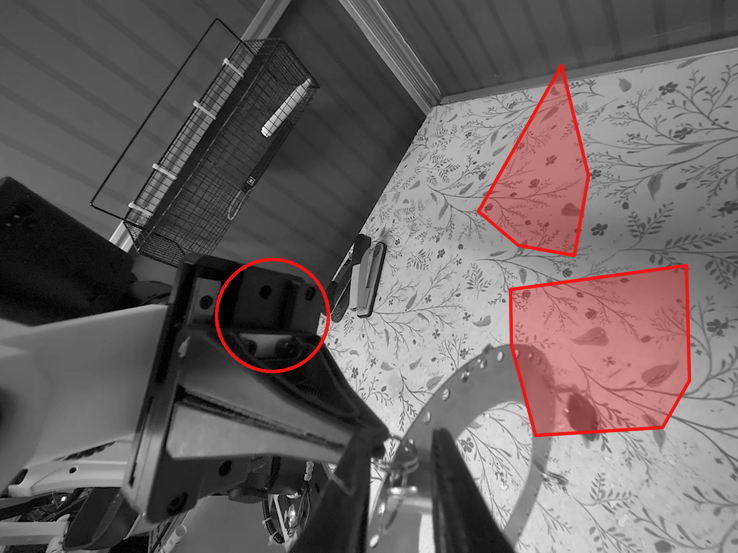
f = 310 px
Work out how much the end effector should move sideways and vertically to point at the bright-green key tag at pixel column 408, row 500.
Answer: 0.3 centimeters to the right and 1.5 centimeters down
